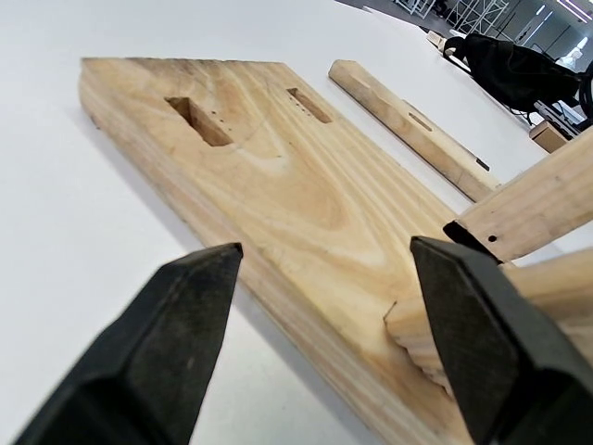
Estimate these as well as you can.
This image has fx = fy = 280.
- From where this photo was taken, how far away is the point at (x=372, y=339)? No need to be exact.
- 0.11 meters
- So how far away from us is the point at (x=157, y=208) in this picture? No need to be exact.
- 0.14 meters
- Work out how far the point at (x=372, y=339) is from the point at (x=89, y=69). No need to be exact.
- 0.18 meters
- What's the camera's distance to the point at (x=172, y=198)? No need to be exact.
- 0.14 meters
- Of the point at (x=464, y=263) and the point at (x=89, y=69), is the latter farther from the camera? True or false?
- true
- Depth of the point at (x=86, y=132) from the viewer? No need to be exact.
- 0.14 meters
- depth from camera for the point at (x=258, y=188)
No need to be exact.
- 0.14 meters
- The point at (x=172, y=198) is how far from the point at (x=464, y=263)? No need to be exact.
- 0.13 meters
